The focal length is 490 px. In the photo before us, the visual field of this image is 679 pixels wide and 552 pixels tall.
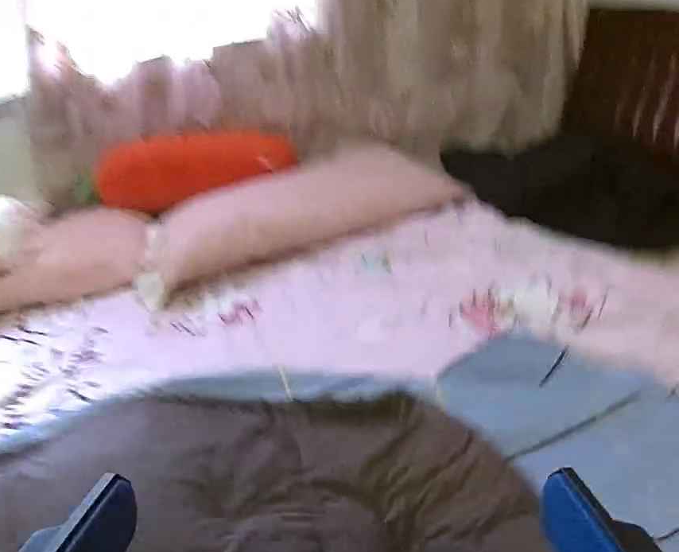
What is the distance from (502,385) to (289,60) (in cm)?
99.2

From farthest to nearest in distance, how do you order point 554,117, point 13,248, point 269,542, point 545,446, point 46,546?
point 554,117 > point 13,248 > point 545,446 > point 269,542 > point 46,546

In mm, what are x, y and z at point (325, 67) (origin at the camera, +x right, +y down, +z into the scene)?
(-36, -551, 1201)

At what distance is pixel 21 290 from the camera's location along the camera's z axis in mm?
839

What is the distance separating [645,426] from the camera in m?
0.426

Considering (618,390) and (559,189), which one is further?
(559,189)

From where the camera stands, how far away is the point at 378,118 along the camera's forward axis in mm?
1288

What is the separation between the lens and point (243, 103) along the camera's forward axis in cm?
118.8

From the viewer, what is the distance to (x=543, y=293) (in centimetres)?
70.5

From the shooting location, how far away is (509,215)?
944 millimetres

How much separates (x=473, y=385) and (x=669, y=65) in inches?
45.12

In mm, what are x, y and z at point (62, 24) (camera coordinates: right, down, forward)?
(-669, -644, 945)

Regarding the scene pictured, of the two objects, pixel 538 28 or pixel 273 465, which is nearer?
pixel 273 465

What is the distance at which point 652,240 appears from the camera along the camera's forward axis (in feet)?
2.621

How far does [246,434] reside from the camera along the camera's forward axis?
34.7 cm

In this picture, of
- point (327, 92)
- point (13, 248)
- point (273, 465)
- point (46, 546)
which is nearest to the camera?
point (46, 546)

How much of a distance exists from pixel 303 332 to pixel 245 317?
0.355ft

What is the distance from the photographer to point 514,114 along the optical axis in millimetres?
1332

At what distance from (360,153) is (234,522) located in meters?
1.057

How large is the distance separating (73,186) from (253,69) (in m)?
0.538

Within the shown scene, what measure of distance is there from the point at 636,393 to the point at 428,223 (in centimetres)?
58.6

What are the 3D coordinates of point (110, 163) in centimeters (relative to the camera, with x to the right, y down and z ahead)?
(-54.4, -28.3, 106.4)
